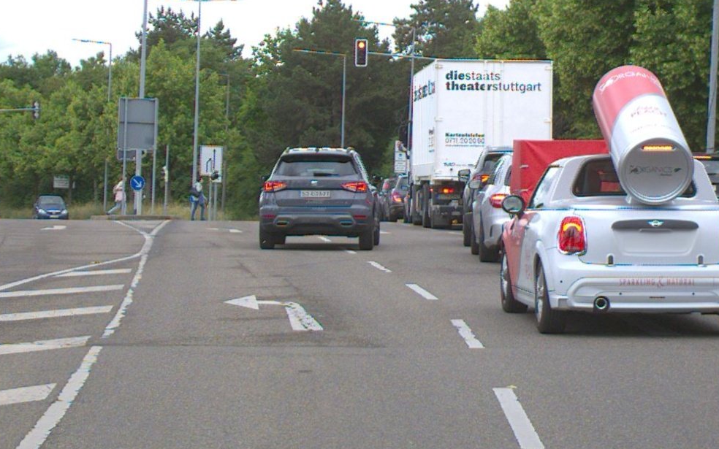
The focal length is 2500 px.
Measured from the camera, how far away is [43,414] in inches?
525

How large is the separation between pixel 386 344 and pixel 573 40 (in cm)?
4905

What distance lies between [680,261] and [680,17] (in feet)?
143

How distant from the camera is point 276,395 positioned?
14527mm

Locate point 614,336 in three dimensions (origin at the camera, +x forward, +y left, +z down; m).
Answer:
(19.58, -2.00, 0.87)

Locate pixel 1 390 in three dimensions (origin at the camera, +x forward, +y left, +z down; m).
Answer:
(14.47, 2.06, 0.95)

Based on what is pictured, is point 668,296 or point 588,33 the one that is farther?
point 588,33

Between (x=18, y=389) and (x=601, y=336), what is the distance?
6037mm

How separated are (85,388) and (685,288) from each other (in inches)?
236

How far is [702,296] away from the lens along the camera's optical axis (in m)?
19.1

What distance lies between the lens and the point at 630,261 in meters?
19.1

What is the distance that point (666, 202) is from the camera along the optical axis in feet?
62.9

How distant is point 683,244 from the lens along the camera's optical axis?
63.0ft

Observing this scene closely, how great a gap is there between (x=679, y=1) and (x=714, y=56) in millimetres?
2090

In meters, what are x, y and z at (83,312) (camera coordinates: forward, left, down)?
(20.77, 2.28, 0.73)

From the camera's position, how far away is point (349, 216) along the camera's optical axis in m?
36.6

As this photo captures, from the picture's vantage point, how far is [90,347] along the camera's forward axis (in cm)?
1759

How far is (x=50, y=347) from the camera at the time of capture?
1748 cm

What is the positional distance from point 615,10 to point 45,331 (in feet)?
154
